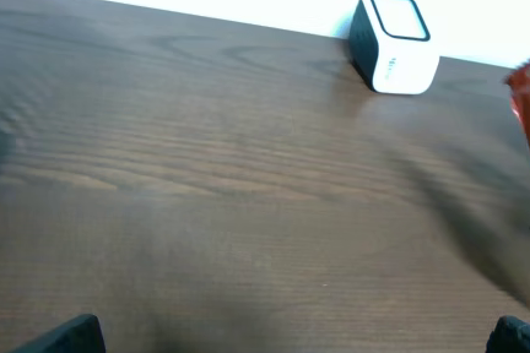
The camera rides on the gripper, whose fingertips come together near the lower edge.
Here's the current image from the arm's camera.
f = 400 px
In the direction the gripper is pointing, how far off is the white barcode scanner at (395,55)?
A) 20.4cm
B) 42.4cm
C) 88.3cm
B) 42.4cm
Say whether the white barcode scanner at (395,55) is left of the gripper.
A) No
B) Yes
A) No
